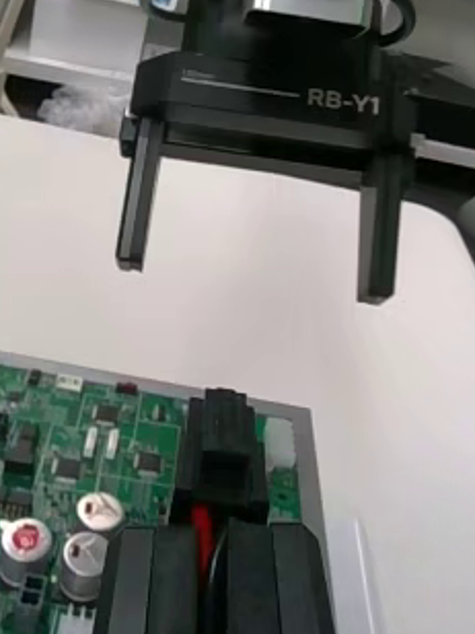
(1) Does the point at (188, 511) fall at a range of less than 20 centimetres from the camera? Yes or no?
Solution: Yes.
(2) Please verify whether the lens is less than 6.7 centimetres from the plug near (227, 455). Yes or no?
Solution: No.
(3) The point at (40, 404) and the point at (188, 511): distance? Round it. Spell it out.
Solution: Twenty-eight centimetres.
